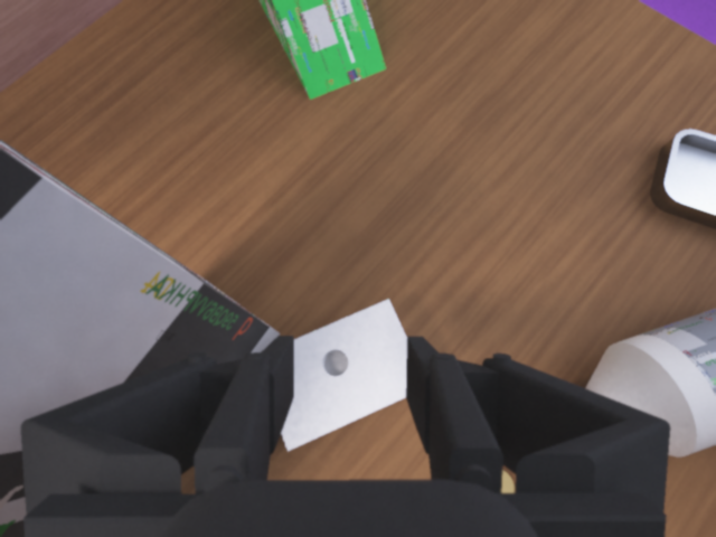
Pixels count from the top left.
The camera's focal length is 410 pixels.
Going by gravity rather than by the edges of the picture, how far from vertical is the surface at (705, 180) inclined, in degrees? 90°
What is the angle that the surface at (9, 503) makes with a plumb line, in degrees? 0°
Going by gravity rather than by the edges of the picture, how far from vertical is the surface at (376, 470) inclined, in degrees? 90°
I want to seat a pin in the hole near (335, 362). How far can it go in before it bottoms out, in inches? 0.4 inches
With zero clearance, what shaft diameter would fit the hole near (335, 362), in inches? 0.6 inches
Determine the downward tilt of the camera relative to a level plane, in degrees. 74°
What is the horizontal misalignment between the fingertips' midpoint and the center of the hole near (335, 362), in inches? 0.6 inches
